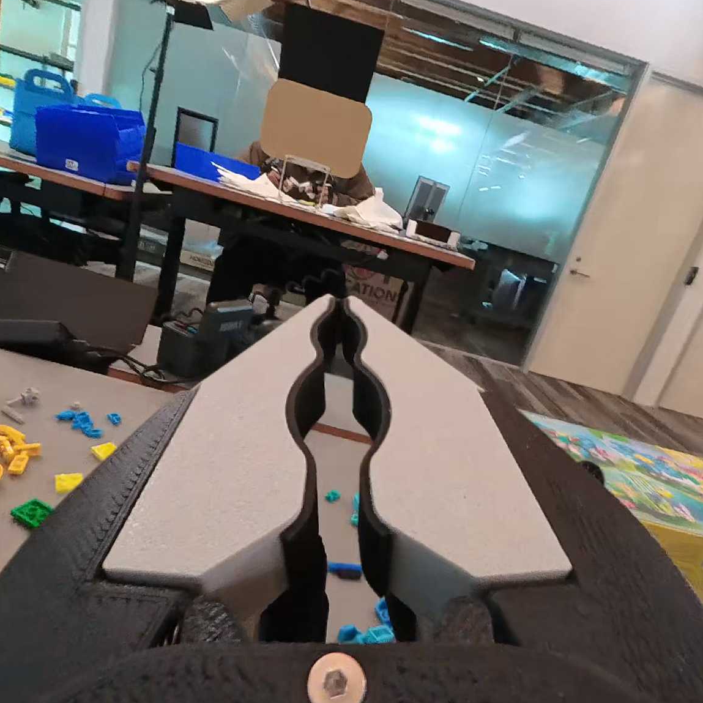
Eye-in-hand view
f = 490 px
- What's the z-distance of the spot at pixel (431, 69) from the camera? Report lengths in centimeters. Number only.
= 362
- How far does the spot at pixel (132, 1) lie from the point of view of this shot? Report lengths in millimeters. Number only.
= 3439
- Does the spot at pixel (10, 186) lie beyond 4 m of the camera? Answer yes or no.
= no
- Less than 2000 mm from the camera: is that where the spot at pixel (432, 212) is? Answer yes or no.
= no
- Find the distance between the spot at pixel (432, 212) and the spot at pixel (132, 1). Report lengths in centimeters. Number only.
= 276
